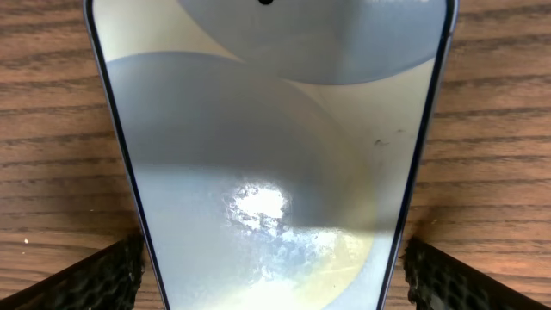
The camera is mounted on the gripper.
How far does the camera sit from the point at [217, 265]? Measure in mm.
I'd say 96 mm.
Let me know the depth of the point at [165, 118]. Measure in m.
That's 0.073 m.
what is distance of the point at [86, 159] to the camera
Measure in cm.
Roughly 8.1 cm from the viewpoint.
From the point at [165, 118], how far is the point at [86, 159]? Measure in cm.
~3.0 cm
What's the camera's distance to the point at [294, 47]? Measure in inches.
2.5 in.
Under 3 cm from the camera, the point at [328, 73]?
No.
